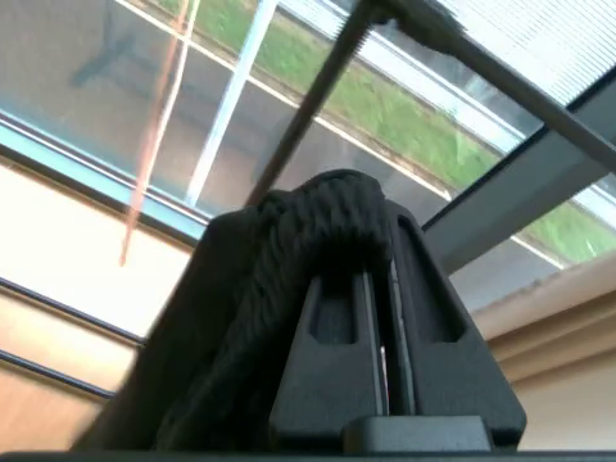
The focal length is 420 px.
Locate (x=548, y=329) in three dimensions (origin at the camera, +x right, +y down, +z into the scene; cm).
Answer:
(56.9, 23.2, 92.7)

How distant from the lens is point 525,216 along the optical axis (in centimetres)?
87.2

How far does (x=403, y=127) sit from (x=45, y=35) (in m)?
0.94

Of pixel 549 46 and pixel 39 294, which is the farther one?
pixel 39 294

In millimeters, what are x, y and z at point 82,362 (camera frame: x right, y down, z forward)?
(-584, 343, 1112)

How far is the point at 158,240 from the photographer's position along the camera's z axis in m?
1.37

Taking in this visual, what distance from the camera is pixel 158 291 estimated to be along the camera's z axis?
1277 mm

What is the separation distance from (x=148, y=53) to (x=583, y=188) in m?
1.04

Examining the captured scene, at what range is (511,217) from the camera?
88.8 cm

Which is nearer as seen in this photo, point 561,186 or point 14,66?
point 561,186

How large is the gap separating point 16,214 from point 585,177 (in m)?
1.46

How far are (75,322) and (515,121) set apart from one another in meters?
1.23

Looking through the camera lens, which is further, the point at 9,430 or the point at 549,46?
the point at 9,430

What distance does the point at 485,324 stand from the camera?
102.3 cm

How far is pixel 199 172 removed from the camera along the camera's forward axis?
1330 millimetres

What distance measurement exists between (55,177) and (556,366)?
5.107ft

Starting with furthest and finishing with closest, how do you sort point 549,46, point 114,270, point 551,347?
point 114,270 → point 551,347 → point 549,46

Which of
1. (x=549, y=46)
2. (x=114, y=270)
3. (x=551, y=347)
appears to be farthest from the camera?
(x=114, y=270)

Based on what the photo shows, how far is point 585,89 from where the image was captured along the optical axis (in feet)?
2.40

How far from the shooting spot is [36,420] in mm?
1015

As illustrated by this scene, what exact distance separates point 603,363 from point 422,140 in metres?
0.71

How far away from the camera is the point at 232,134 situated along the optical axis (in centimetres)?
116.7

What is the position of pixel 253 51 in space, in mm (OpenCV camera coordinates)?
(-123, -413, 958)
